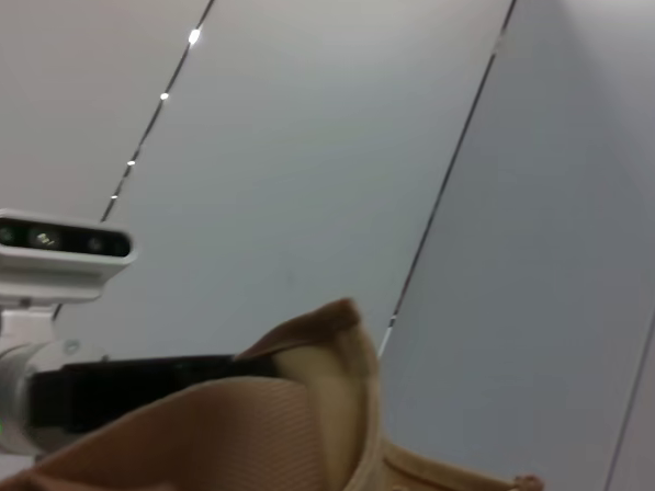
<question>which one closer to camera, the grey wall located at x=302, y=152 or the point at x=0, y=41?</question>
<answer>the point at x=0, y=41</answer>
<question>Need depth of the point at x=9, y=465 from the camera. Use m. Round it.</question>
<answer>0.72 m</answer>
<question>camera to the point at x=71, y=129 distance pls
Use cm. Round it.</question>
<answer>76 cm</answer>
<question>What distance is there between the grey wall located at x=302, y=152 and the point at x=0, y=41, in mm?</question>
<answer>363 mm</answer>
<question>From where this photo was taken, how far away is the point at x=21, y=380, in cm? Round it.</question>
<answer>29 cm</answer>
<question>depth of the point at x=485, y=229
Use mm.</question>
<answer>862 mm</answer>
